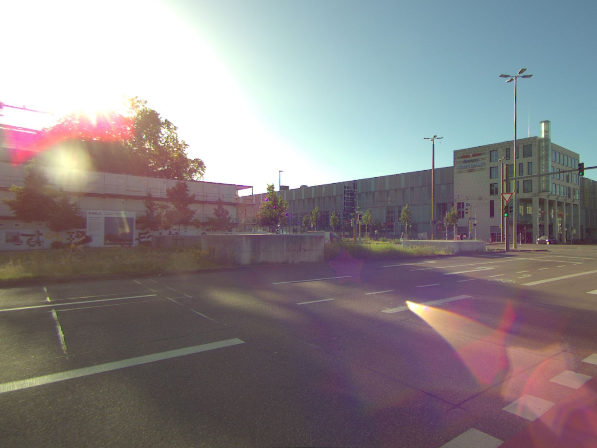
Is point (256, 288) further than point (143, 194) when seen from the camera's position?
No

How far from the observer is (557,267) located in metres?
14.4

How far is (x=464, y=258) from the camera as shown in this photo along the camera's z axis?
58.1ft

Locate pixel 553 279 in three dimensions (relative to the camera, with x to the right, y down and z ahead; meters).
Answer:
(7.84, 1.63, 11.06)

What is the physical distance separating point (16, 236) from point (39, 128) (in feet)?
109

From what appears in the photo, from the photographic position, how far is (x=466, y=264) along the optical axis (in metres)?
15.1

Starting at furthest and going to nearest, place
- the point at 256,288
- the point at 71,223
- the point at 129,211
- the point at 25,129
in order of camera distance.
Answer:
the point at 25,129 > the point at 129,211 > the point at 71,223 > the point at 256,288

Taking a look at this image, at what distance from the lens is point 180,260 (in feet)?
45.1

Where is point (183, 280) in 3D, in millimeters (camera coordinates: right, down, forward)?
(-3003, 1432, 9708)

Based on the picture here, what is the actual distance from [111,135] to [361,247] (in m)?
46.6

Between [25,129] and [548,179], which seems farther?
[548,179]

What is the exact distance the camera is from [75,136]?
179 ft

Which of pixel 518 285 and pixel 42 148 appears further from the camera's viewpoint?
pixel 42 148

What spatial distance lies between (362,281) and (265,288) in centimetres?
291

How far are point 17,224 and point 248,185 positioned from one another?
93.7ft

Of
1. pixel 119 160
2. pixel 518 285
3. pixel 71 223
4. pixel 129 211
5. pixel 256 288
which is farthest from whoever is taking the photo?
pixel 119 160

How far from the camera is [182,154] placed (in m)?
57.6

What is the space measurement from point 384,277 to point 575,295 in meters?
4.62

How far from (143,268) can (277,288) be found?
4.71 metres

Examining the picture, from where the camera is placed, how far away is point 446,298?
7792 mm

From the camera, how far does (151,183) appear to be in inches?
1864

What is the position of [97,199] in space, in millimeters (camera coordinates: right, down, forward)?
(-23411, -2697, 43588)

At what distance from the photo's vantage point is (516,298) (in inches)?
309
